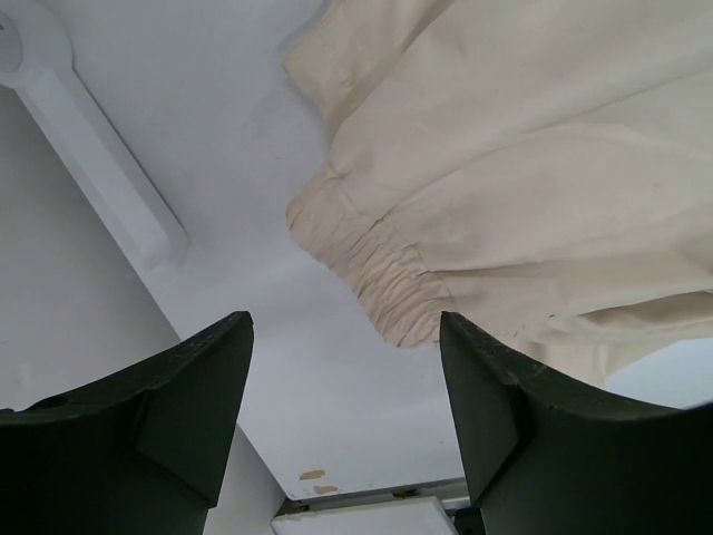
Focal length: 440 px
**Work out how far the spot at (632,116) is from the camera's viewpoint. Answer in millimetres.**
187 millimetres

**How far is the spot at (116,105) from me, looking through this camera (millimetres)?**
312 millimetres

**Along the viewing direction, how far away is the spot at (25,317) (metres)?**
0.32 metres

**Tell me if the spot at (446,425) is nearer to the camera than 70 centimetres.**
yes

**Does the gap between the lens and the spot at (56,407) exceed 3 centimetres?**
yes

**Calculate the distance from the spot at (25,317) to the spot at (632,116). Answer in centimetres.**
40 centimetres

